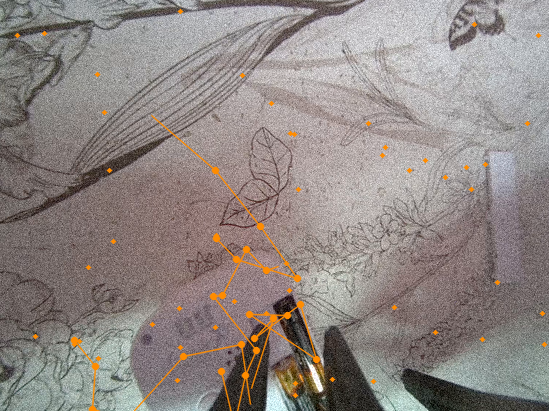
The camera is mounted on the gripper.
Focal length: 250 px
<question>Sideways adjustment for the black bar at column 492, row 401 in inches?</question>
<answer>3.3 right</answer>
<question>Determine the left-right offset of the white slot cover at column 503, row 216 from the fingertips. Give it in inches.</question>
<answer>6.4 right</answer>
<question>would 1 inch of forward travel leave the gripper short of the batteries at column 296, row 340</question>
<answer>no</answer>
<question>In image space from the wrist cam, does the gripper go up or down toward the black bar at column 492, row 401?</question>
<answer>down</answer>
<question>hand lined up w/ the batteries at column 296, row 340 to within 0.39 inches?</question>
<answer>no</answer>
